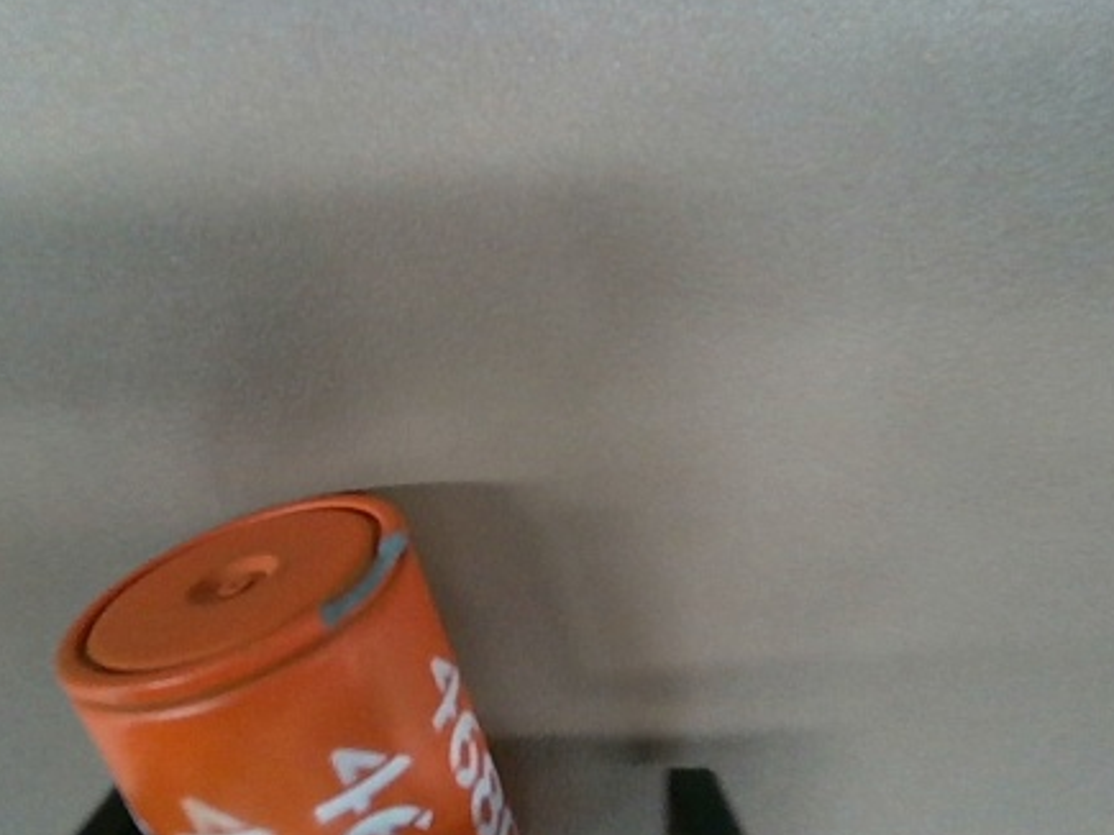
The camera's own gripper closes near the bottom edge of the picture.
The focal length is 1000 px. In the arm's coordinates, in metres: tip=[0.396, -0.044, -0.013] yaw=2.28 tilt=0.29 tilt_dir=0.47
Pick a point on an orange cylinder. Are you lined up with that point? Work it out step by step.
Orange cylinder: at (262, 682)
Where the gripper would land: (422, 806)
Offset right in the picture ≈ -0.010 m
Offset up in the picture ≈ 0.055 m
Picture right, in the arm's axes = (cos(yaw), sin(yaw)) = (cos(2.28), sin(2.28)) = (-0.651, 0.759)
Picture up, in the arm's axes = (-sin(yaw), cos(yaw)) = (-0.759, -0.651)
Move = offset right × picture right + offset up × picture up = -0.010 × (-0.651, 0.759) + 0.055 × (-0.759, -0.651) = (-0.035, -0.043) m
Goal = tip + move = (0.396, -0.044) + (-0.035, -0.043) = (0.361, -0.087) m
Distance to move = √((-0.035)² + (-0.043)²) = 0.055 m
Lined up (within 0.02 m)? 0.055 ≥ 0.02, so no
